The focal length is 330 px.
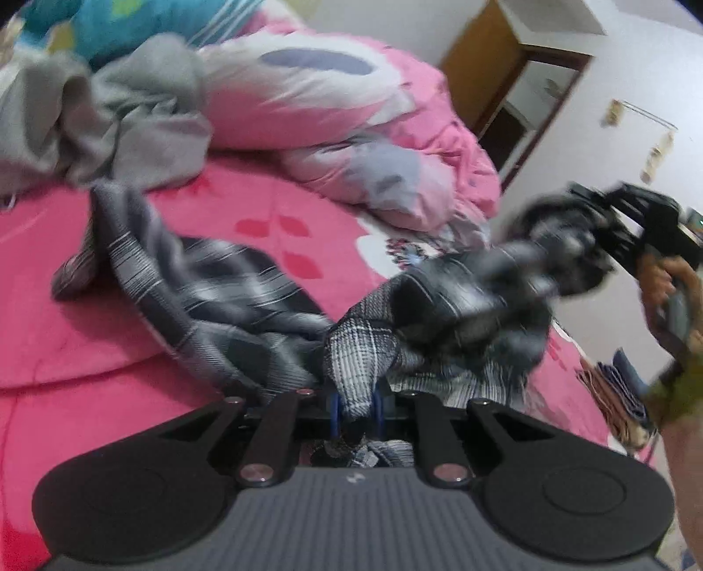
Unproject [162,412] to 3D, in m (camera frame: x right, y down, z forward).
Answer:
(-0.108, 0.062, 0.156)

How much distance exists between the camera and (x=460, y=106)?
211.5cm

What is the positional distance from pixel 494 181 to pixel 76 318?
117.4cm

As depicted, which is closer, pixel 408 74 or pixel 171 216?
pixel 171 216

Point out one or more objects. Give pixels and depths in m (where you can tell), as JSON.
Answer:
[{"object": "grey garment", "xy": [123, 110], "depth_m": 0.262}, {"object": "pink bed", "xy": [88, 308], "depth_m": 0.167}, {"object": "plaid shirt", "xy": [211, 290]}]

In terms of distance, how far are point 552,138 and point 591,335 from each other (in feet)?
4.140

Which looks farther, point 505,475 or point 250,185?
point 250,185

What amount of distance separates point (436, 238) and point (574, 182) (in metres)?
1.478

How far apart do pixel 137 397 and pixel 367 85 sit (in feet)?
1.836

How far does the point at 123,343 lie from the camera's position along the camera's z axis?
0.543ft

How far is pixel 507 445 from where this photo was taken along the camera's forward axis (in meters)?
0.066

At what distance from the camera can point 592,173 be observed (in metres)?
1.371

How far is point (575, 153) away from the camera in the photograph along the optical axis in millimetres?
1464

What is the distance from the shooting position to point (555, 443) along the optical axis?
6.3 cm

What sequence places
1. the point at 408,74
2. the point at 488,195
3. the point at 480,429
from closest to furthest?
the point at 480,429
the point at 408,74
the point at 488,195

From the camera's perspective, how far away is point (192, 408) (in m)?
0.169

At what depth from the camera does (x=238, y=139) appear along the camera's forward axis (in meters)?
0.449

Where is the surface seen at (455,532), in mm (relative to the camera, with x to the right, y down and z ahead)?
(17, 39, 43)
